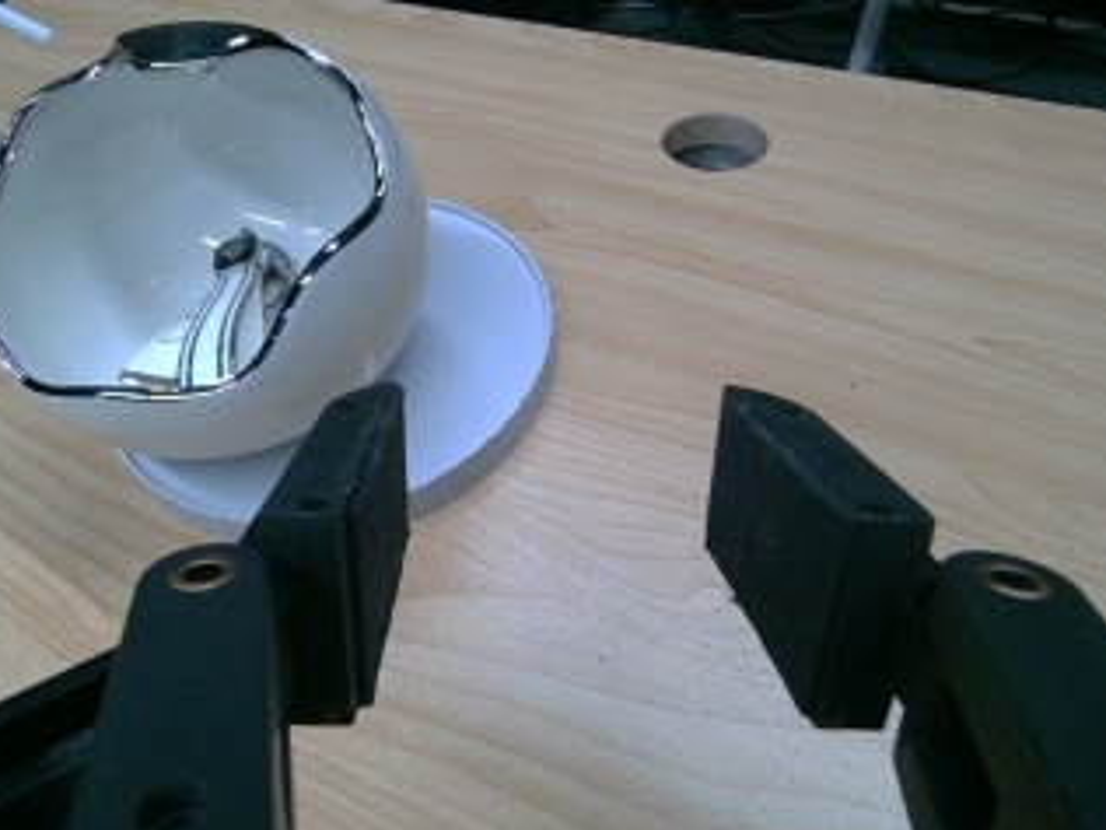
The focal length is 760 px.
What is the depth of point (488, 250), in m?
0.307
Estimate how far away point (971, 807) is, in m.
0.063
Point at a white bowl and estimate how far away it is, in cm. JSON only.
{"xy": [208, 148], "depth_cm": 25.7}
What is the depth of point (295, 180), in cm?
26.1
